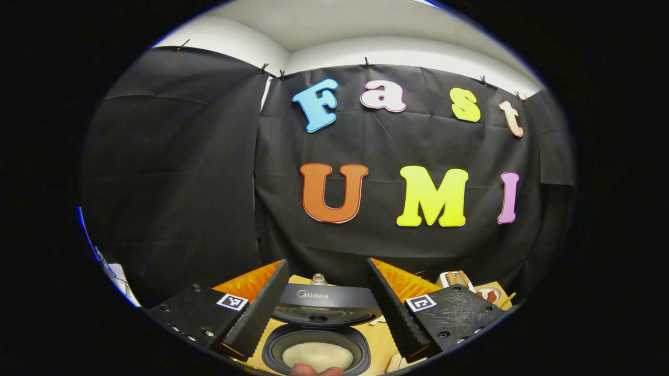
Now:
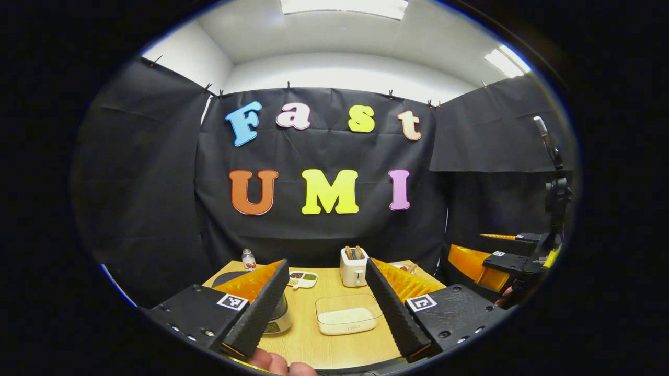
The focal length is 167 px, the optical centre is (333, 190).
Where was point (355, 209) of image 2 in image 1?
[462, 221]
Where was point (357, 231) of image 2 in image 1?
[458, 249]
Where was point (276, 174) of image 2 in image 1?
[366, 170]
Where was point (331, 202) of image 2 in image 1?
[435, 212]
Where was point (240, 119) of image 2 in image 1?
[311, 100]
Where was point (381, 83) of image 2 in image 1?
[467, 69]
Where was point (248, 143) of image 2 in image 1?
[325, 129]
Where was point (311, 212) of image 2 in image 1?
[409, 223]
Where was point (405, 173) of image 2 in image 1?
[516, 178]
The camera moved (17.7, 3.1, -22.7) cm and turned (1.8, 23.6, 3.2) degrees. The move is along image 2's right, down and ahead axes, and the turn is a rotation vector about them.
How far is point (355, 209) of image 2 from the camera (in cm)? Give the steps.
Same point in image 1: (462, 221)
Lens distortion: too large to triangulate
Depth by eye ≈ 99.3 cm
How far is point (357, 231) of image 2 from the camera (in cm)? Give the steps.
Same point in image 1: (458, 249)
Lens distortion: too large to triangulate
Depth by eye ≈ 97.9 cm
